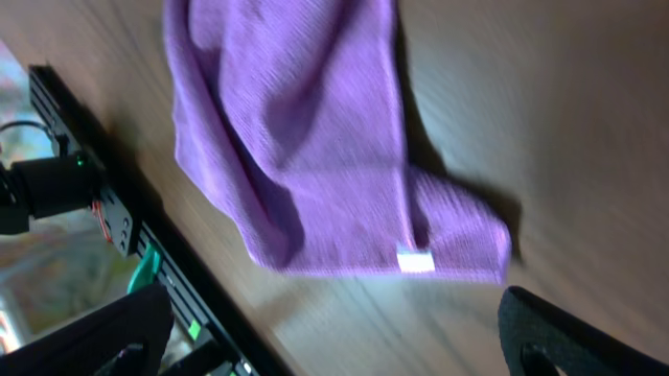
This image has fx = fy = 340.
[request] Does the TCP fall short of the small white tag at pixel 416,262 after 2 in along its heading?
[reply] Yes.
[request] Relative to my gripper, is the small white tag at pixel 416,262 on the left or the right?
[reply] Right, I think.
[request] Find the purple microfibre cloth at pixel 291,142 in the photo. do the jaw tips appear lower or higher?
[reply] In the photo, the jaw tips appear lower than the purple microfibre cloth at pixel 291,142.
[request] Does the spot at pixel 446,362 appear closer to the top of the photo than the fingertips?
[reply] No.
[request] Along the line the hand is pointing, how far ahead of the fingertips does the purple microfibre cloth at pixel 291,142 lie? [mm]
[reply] The purple microfibre cloth at pixel 291,142 is 116 mm ahead.
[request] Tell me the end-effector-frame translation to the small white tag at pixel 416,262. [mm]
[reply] Using the gripper's own axes, the move from the fingertips to the small white tag at pixel 416,262 is 46 mm to the right, 43 mm down and 79 mm forward.
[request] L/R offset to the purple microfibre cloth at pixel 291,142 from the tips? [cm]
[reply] 2.4 cm to the left, roughly.
